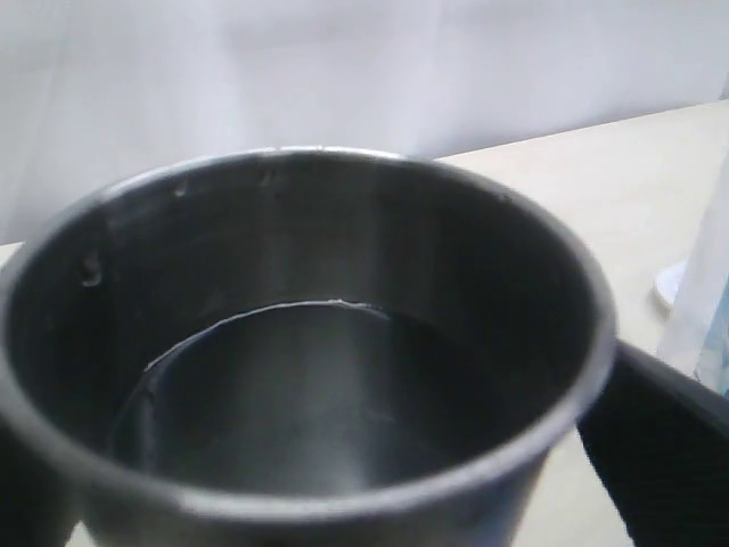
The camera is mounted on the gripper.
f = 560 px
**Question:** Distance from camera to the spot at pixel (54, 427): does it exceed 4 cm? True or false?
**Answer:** true

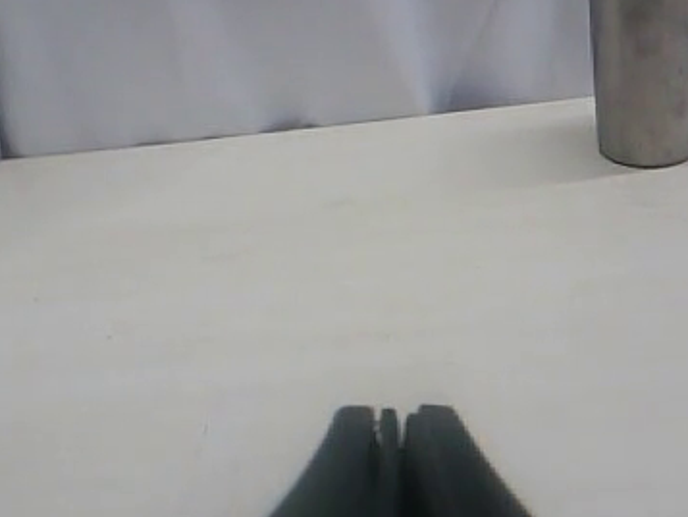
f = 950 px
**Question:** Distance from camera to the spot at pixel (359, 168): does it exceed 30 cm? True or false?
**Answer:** true

